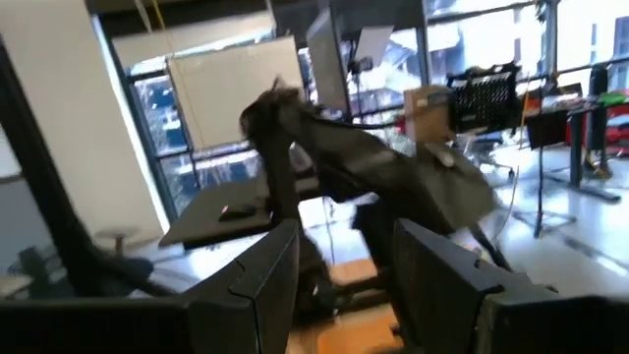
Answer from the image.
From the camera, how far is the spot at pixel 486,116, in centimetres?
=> The depth is 209.0 centimetres.
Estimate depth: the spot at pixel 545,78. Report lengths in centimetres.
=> About 368.4 centimetres from the camera.
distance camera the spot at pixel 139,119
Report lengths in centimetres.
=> That's 332.1 centimetres.
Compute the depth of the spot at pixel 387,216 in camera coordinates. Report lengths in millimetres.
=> About 278 millimetres.
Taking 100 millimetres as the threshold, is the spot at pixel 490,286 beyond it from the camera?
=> No.
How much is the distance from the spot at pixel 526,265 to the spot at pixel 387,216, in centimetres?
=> Roughly 211.8 centimetres in a straight line.
